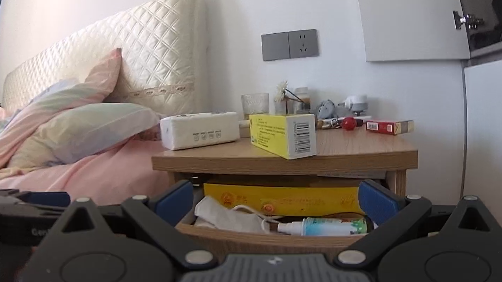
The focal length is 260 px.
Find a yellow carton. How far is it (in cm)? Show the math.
Location: (290, 138)
Opposite edges: (282, 115), (283, 157)
Apparent size = √((283 - 282)² + (157 - 115)²) = 42 px
True size ≈ 5.3 cm
Distance = focal length · true size / apparent size = 260 · 5.3 / 42 = 32.8 cm
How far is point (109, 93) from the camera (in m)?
0.713
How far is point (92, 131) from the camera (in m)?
0.452
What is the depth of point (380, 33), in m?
0.706
